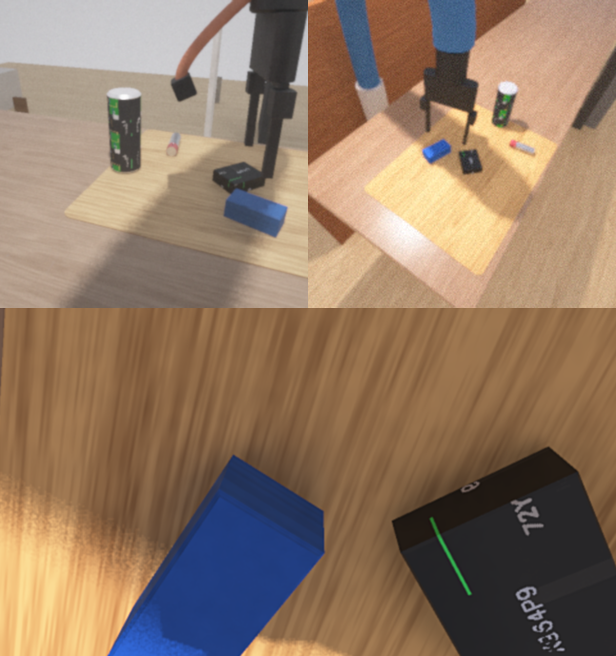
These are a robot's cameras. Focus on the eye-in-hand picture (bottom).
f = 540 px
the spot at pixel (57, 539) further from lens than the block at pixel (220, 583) Yes.
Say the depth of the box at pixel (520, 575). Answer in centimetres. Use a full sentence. The box at pixel (520, 575) appears at a camera distance of 15.6 centimetres.
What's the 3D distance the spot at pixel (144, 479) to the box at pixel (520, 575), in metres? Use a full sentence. The vector from the spot at pixel (144, 479) to the box at pixel (520, 575) has a length of 0.117 metres.
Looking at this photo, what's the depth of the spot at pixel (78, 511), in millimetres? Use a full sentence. From the lens, the spot at pixel (78, 511) is about 174 millimetres away.
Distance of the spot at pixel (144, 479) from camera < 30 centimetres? Yes.
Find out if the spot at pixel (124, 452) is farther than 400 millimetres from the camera No.
